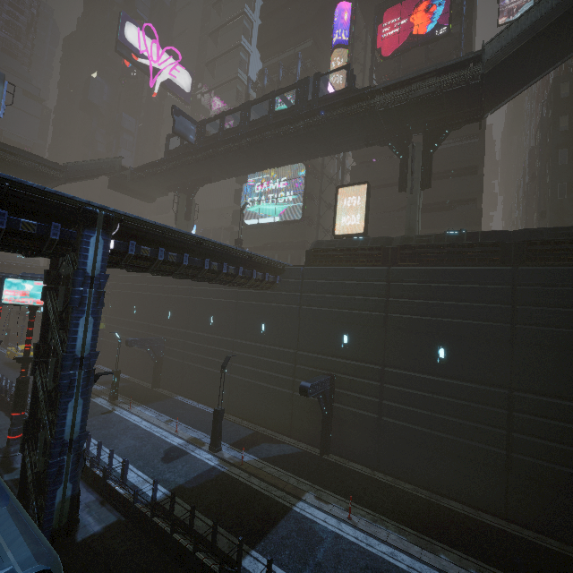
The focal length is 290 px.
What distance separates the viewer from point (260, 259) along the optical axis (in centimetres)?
1984

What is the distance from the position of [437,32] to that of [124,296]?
4090 centimetres

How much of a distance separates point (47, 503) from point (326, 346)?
14750 millimetres

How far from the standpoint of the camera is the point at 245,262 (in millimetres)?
17656

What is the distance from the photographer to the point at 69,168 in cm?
3102

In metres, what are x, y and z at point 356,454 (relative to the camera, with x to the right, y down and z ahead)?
(4.27, 10.20, 17.41)

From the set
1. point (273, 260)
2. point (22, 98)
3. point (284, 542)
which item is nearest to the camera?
point (284, 542)

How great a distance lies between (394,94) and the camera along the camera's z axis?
19.0 metres

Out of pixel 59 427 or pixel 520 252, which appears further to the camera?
pixel 520 252

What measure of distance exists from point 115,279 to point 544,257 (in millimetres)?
38931

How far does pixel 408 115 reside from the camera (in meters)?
20.2

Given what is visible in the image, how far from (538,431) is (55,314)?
2116cm

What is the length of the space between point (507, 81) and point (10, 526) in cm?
3235

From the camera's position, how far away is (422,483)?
50.6ft

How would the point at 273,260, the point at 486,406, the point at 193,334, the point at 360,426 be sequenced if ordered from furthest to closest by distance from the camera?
the point at 193,334, the point at 273,260, the point at 360,426, the point at 486,406

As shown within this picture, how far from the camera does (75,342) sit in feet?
34.0

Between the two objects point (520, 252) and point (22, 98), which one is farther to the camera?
point (22, 98)

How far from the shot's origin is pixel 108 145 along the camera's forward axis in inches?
2576

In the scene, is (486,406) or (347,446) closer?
(486,406)

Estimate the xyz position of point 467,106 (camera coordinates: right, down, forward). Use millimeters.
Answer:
(11954, -11895, 18891)

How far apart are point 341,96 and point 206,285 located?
18.5 m

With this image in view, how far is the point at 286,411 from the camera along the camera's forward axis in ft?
66.6

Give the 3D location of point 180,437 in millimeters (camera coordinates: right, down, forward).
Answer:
(-6880, 9783, 18578)
